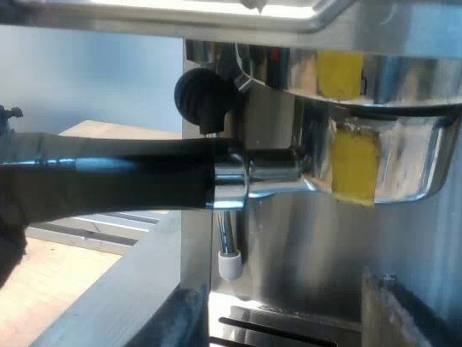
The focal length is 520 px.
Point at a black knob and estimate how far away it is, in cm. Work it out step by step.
Position in the image: (202, 95)
Edges: (184, 72), (224, 118)
Size in pixels = sqrt((224 - 184)**2 + (118 - 72)**2) = 61 px
Real size ~ 2.8 cm
Depth = focal length * real size / size in pixels = 520 * 2.8 / 61 = 23.9 cm
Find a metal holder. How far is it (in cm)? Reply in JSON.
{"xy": [397, 171], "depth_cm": 17.3}
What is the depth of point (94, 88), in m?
0.725
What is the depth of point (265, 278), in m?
0.297
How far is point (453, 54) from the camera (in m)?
0.111
